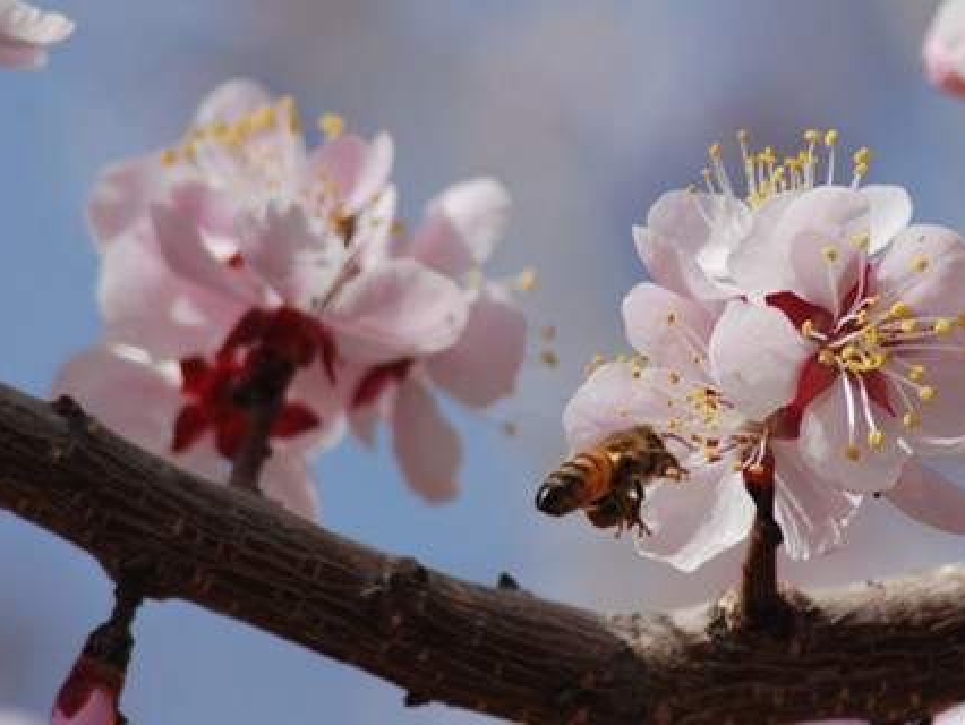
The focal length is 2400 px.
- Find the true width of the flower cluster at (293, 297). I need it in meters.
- Probably around 0.04 m.
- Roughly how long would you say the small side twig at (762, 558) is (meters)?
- I'd say 0.01 m.
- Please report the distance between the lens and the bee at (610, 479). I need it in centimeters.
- Its depth is about 17 cm.
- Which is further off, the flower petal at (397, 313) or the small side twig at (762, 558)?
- Probably the flower petal.
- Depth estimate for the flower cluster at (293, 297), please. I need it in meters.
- About 0.22 m from the camera.
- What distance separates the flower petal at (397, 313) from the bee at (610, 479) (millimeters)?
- Roughly 53 mm.
